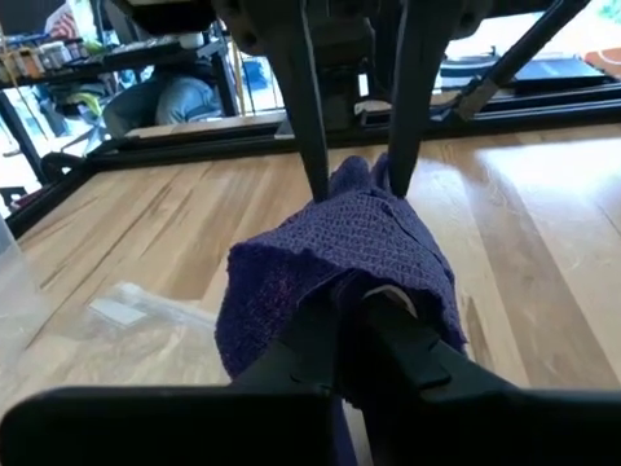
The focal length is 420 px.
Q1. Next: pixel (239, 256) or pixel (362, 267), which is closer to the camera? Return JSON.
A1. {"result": "pixel (362, 267)"}

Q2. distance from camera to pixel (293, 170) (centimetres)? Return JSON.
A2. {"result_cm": 51.0}

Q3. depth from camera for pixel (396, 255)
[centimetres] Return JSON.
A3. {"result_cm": 9.8}

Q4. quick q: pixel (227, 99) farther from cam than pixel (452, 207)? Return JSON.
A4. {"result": true}

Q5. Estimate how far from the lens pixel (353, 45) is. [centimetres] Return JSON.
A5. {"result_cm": 47.2}

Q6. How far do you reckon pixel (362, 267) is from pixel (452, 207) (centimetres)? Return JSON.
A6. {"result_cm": 31.8}

